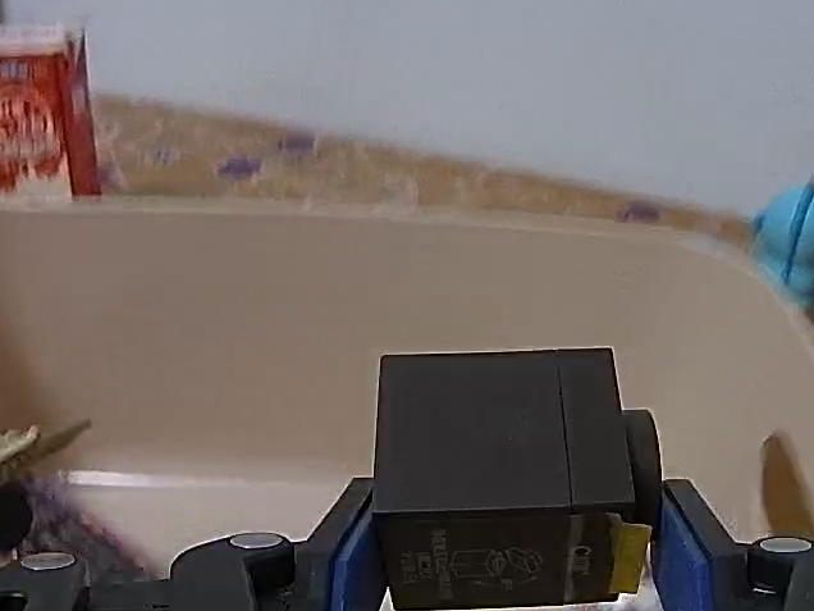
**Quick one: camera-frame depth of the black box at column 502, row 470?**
It's 13.0 centimetres away.

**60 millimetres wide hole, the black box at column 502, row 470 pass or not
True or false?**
True.

